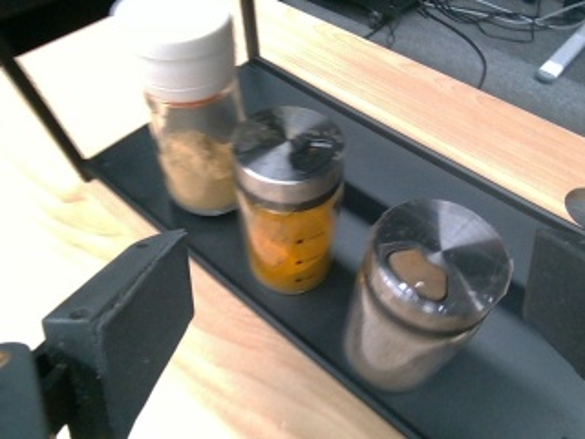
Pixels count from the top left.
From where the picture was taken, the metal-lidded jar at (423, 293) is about 0.142 metres away.
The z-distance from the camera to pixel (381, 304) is 0.155 metres.
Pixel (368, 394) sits 0.219 metres from the camera.
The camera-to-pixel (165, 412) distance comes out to 0.227 metres.
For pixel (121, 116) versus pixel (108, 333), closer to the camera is pixel (108, 333).
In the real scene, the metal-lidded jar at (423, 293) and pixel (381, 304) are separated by 0.020 metres, point to point.
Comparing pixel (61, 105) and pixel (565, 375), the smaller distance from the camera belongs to pixel (565, 375).
